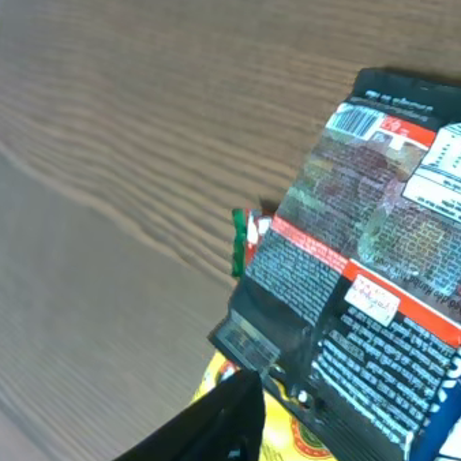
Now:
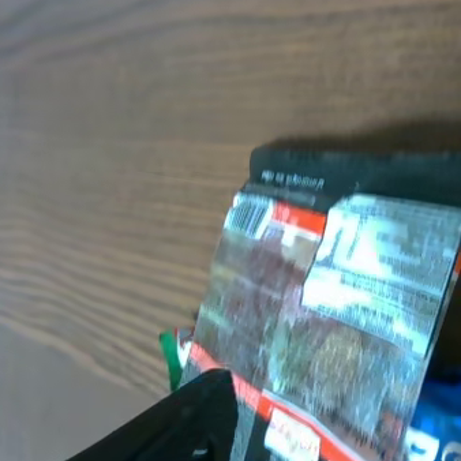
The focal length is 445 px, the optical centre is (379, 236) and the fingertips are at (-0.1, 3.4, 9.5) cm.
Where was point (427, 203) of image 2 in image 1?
out of view
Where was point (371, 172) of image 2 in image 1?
out of view
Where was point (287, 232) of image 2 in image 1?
[395, 139]
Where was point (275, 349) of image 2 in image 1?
[369, 227]
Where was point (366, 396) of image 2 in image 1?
[449, 270]
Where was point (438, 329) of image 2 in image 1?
out of view
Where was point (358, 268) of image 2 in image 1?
[460, 175]
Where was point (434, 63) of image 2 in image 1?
out of view
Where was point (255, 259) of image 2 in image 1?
[359, 156]
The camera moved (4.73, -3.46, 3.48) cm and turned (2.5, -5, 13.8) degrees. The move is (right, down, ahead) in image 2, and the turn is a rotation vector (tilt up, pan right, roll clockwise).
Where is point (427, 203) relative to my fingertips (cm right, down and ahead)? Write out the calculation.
Same point in image 1: out of view, so can't triangulate
Depth by eye: about 12.7 cm
Right of the camera = (x - centre x) * depth / focal length = (427 - 379) * 12.7 / 445 = 1.4 cm
Down from the camera = (y - centre y) * depth / focal length = (203 - 236) * 12.7 / 445 = -0.9 cm
From the fingertips = (right, down, depth) - fingertips = (1.4, -0.9, 12.7) - (-0.1, 3.4, 9.5) = (1.5, -4.3, 3.2) cm
Would the fingertips close on that exact spot? no
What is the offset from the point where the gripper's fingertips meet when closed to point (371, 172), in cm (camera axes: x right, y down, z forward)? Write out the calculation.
Same point in image 1: out of view, so can't triangulate
Depth by eye: about 14.4 cm
Right of the camera = (x - centre x) * depth / focal length = (371 - 379) * 14.4 / 445 = -0.3 cm
Down from the camera = (y - centre y) * depth / focal length = (172 - 236) * 14.4 / 445 = -2.1 cm
From the fingertips = (right, down, depth) - fingertips = (-0.3, -2.1, 14.4) - (-0.1, 3.4, 9.5) = (-0.2, -5.5, 4.9) cm
Would the fingertips close on that exact spot? no
